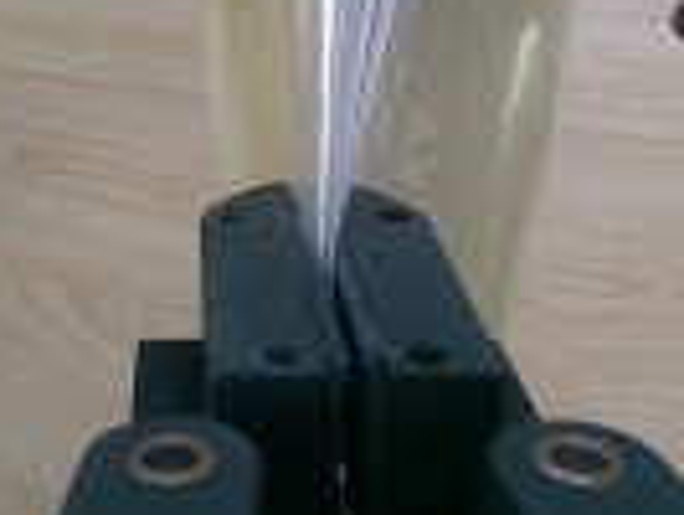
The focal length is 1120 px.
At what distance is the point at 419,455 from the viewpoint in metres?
0.079

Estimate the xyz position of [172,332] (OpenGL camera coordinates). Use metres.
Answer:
(-0.050, -0.021, -0.322)

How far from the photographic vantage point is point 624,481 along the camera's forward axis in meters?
0.072

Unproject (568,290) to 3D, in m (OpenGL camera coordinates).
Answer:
(0.059, -0.008, -0.306)

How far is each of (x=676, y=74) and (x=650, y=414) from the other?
0.457 feet

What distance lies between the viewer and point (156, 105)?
1.352 feet

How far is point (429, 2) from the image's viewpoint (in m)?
0.124

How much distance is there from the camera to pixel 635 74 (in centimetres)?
37.2

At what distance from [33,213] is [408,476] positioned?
31.9 cm

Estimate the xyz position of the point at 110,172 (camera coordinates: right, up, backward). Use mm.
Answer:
(-82, 30, -385)

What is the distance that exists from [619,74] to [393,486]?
0.315m

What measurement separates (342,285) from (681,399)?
201 mm

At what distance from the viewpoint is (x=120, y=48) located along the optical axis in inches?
17.72

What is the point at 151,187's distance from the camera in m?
0.374

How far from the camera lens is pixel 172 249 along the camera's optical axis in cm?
35.0

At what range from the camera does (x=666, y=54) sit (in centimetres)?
37.9
